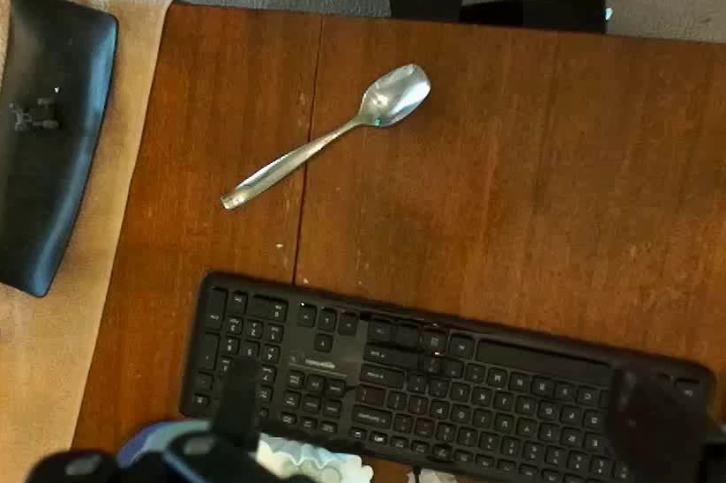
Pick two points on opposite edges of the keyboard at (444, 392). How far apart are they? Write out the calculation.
Actual span ≈ 13.6 cm
Edges: (429, 468), (460, 319)
Span in the image = √((460 − 429)² + (468 − 319)²) = 152 px
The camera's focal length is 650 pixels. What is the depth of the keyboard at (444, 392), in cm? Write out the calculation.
Depth = focal length × actual span / span in the image = 650 × 13.6 / 152 = 58.2 cm
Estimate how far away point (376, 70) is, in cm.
55.6
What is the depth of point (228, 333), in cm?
59.3
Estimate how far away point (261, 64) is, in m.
0.57
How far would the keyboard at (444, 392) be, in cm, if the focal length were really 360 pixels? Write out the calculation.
Depth = focal length × actual span / span in the image = 360 × 13.6 / 152 = 32.2 cm
